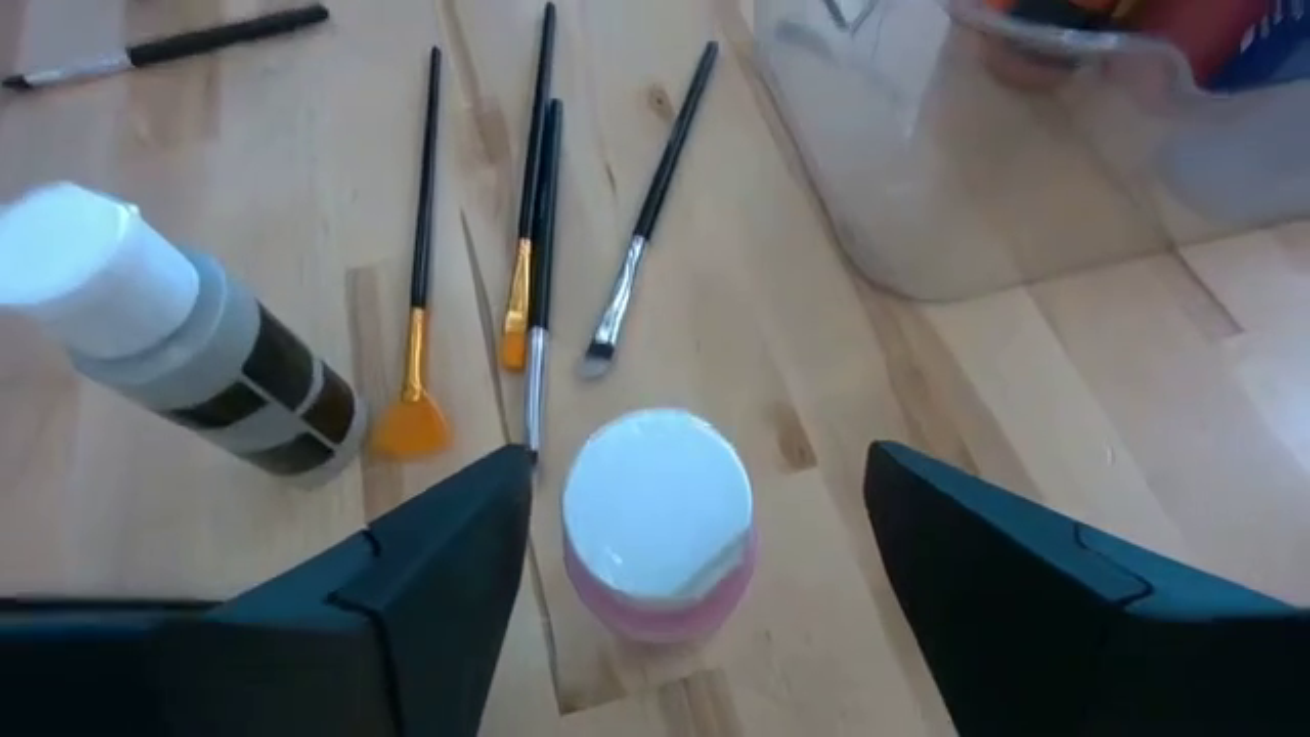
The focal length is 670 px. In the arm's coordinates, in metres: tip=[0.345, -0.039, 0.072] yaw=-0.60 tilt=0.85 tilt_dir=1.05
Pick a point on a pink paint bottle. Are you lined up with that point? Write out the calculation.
Pink paint bottle: at (656, 521)
Where the gripper would land if it went straight down: (715, 476)
Error right in the picture ~ -0.009 m
Error up in the picture ~ -0.012 m
Picture right, in the arm's axes = (cos(yaw), sin(yaw)) = (cos(-0.60), sin(-0.60)) = (0.825, -0.565)
Picture up, in the arm's axes = (-sin(yaw), cos(yaw)) = (0.565, 0.825)
Move = error right * picture right + error up * picture up = -0.009 * (0.825, -0.565) + (-0.012) * (0.565, 0.825) = (-0.014, -0.005) m
New position = tip + move = (0.345, -0.039) + (-0.014, -0.005) = (0.331, -0.044) m
Distance to move = sqrt((-0.014)**2 + (-0.005)**2) = 0.015 m
Lined up (within 0.02 m)? 0.015 < 0.02, so yes
